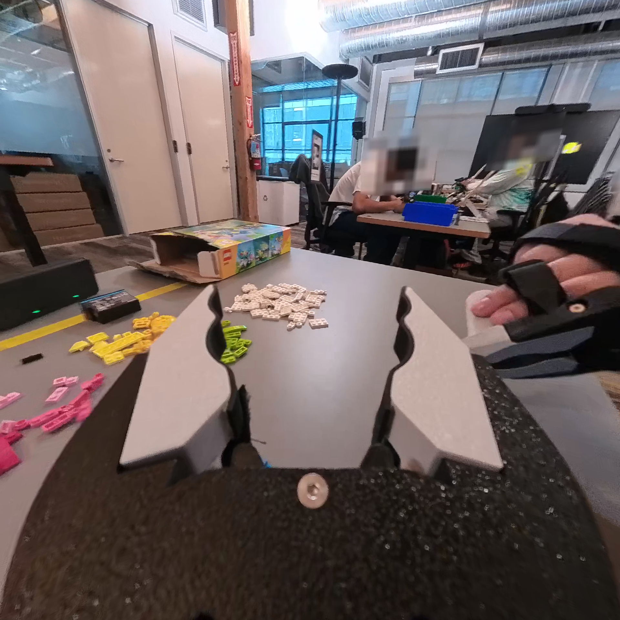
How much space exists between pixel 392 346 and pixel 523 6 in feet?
18.056

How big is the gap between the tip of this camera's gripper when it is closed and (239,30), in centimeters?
399.0

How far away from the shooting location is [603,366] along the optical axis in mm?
182

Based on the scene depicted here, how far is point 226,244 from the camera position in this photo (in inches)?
19.25

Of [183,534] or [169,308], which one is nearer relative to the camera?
[183,534]

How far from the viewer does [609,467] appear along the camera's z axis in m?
0.198

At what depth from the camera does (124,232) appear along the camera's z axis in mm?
3455

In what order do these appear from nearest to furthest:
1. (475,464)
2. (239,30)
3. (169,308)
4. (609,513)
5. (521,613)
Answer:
(521,613) → (475,464) → (609,513) → (169,308) → (239,30)

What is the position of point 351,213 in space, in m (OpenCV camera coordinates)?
(0.312, -0.720, 1.943)

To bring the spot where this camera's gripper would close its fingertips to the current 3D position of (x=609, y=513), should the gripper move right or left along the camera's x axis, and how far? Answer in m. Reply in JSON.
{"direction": "right", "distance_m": 0.195}

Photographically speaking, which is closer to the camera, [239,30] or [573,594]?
[573,594]

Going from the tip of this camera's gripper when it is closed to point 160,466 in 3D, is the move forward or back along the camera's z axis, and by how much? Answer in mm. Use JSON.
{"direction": "back", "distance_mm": 95}

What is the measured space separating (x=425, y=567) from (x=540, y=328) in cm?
17.2

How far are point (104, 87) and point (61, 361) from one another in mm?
4280

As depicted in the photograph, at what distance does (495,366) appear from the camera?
0.650ft

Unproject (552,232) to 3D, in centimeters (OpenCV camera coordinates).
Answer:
(18.3, -5.9, 19.7)

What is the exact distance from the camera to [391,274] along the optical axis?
1.854 ft

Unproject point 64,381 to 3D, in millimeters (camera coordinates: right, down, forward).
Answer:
(-228, 66, 242)

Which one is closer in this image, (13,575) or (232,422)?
(13,575)

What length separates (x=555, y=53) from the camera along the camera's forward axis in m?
4.034

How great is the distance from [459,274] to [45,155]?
4525 mm

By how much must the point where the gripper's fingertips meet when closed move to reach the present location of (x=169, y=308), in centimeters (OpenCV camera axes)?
(-20.9, 1.3, 23.5)

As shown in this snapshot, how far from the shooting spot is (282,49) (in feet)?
12.646

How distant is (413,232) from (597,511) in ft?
5.313

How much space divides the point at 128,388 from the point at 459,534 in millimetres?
84

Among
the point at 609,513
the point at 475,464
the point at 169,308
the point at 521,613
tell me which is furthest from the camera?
the point at 169,308

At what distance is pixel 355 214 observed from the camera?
192.4 cm
